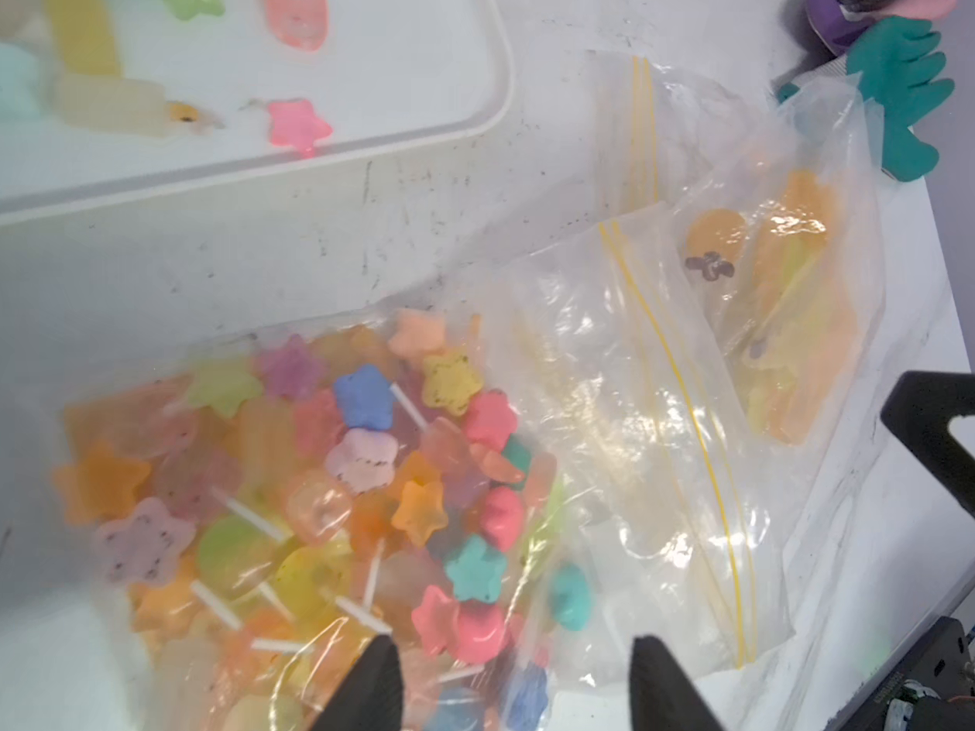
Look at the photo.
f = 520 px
**Question:** Find: distance between gripper tips and the ziploc bag at pixel (305, 485). Report lengths in inches. Digits only.
**Answer:** 4.4

**Question:** Looking at the image, is the white tray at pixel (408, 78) situated on the gripper's left or right?
**Answer:** left

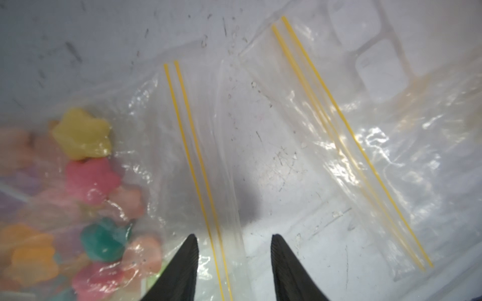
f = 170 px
**Question:** Find: distance between gripper tips and the ziploc bag at pixel (365, 71). Report lengths in inches. Digits only.
**Answer:** 4.5

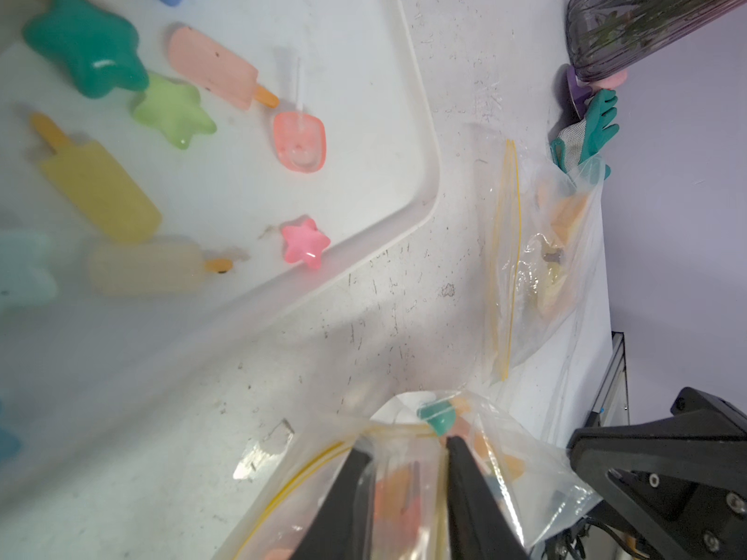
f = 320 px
**Question:** Find: distance between gripper tips and the white tray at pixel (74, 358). Report lengths in inches. Digits only.
**Answer:** 4.0

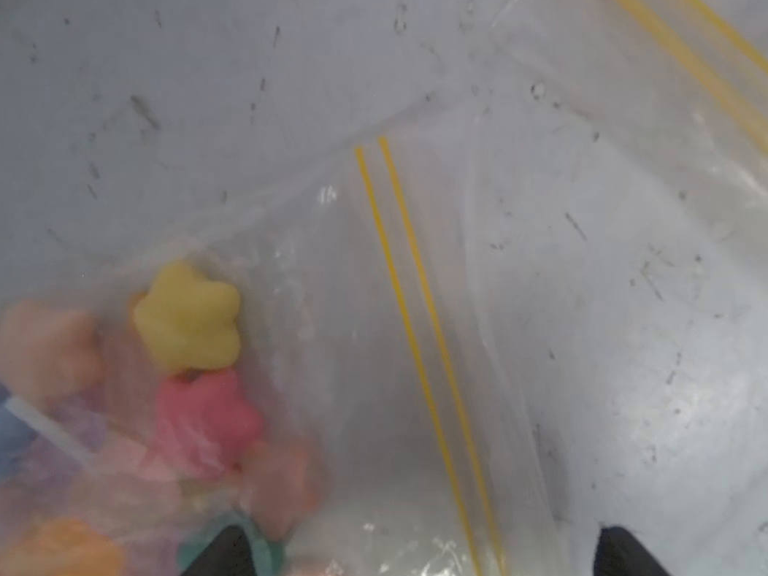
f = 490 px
**Question:** Find: distance between gripper tips and the ziploc bag at pixel (1, 458). Report lengths in inches. Digits only.
**Answer:** 3.9

